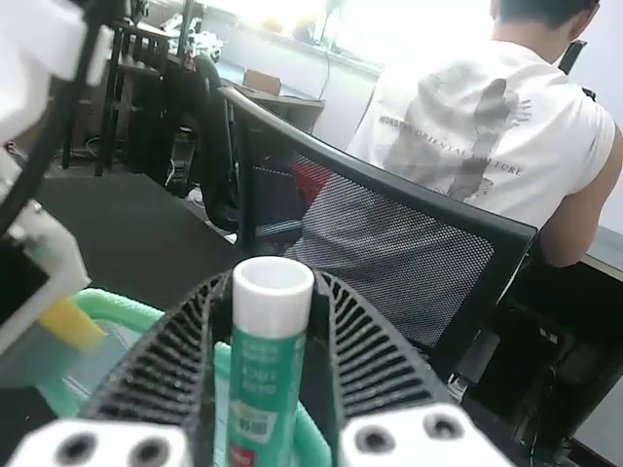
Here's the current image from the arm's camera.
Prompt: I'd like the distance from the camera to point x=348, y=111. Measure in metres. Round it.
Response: Around 2.34 metres.

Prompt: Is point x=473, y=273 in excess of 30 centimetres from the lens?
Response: Yes.

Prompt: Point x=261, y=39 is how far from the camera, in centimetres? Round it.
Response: It's about 247 centimetres away.

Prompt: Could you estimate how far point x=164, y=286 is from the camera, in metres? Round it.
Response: Point x=164, y=286 sits about 0.47 metres away.

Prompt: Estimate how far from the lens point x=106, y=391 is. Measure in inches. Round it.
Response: It's 3 inches away.

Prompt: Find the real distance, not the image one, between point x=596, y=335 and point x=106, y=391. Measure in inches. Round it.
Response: I get 66 inches.

